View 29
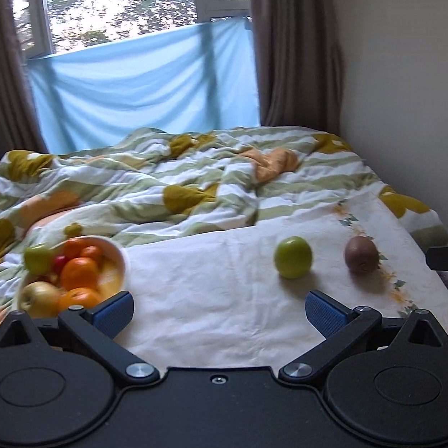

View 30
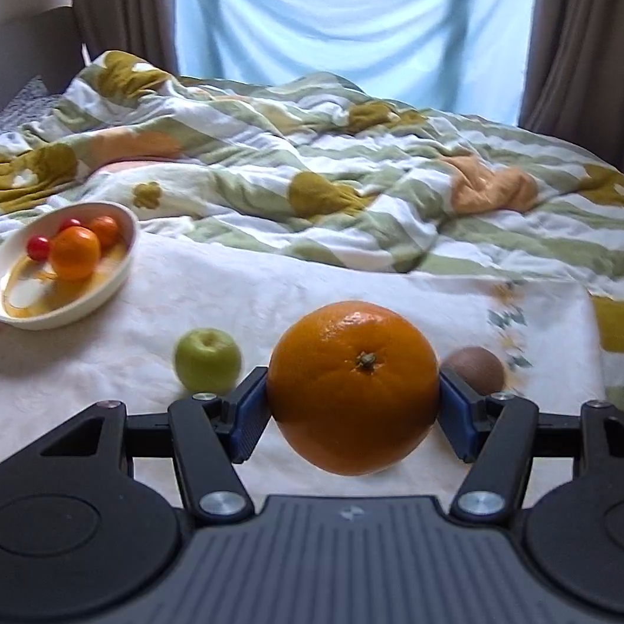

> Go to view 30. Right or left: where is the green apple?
left
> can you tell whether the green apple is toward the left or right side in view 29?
right
